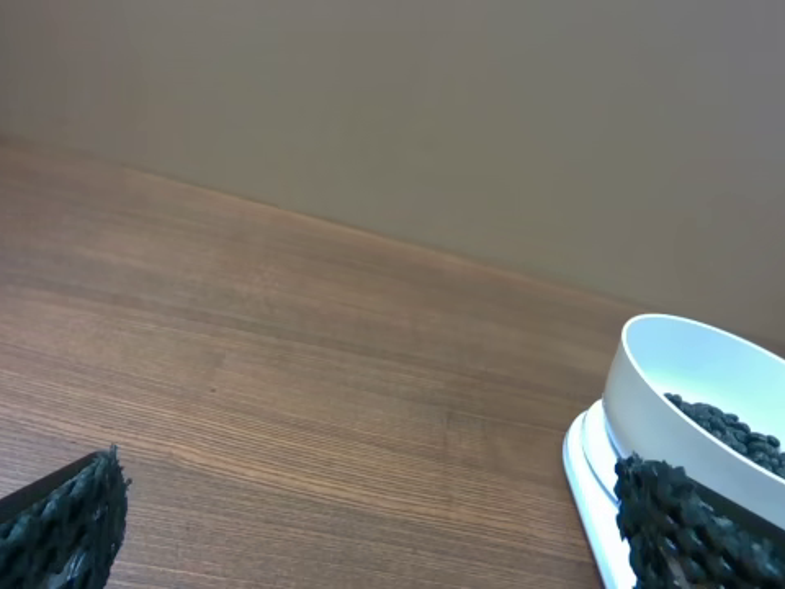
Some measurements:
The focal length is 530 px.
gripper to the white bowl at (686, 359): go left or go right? right
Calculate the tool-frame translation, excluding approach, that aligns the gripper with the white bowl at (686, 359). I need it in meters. right: 0.221 meters, down: 0.139 meters
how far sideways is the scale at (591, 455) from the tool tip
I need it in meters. right: 0.131 meters
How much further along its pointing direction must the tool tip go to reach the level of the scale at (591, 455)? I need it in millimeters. ~185 millimeters
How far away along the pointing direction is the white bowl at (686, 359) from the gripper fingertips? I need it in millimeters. ~256 millimeters
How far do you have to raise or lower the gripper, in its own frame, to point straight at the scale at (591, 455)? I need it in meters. down: 0.165 meters
